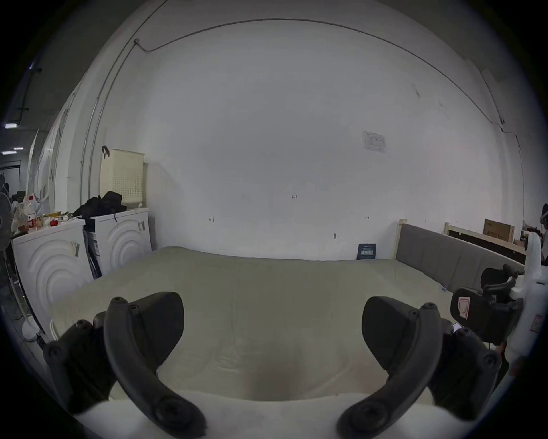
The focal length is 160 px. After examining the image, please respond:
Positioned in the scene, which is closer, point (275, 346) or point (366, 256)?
point (275, 346)

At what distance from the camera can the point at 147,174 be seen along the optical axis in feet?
3.931

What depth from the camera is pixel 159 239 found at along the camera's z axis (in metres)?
1.280

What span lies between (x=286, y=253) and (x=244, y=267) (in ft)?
1.224

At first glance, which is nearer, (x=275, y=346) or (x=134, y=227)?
(x=275, y=346)

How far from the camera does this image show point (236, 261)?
1075mm

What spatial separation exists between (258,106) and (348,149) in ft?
2.578

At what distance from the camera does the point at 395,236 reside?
1.156 meters

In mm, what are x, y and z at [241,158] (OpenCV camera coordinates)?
(-247, -464, 1146)

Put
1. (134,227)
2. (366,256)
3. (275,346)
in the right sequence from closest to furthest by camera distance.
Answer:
1. (275,346)
2. (134,227)
3. (366,256)

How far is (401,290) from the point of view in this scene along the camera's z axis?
63.9 centimetres

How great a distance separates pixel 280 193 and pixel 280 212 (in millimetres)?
141

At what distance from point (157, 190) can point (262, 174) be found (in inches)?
38.58

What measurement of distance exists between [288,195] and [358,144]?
2.334 feet

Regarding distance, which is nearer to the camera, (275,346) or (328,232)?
(275,346)

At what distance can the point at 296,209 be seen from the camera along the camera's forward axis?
1186 millimetres

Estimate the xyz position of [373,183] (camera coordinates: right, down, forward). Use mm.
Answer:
(803, -300, 1130)

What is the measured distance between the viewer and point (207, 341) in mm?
390

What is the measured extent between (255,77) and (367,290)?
1.743 meters

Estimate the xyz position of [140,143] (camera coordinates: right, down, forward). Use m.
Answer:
(-1.359, -0.777, 1.149)

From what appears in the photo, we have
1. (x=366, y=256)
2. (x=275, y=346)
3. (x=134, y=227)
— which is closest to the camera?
(x=275, y=346)

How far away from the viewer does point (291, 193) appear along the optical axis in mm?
1171

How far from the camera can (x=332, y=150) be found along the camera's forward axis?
1113 mm
